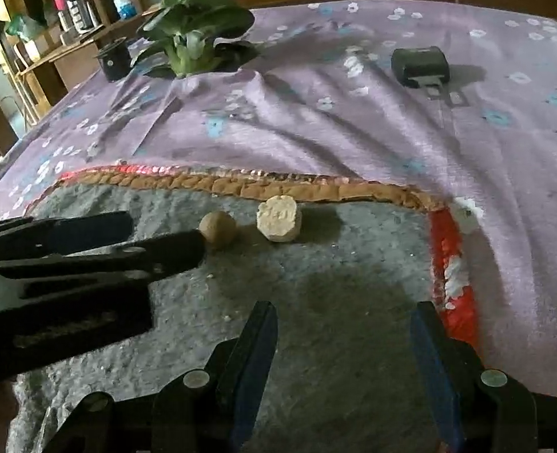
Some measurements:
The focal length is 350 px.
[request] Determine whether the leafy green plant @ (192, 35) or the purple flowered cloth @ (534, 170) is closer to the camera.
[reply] the purple flowered cloth
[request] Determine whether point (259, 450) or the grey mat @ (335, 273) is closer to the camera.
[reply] point (259, 450)
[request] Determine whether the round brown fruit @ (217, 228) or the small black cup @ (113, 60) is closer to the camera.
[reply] the round brown fruit
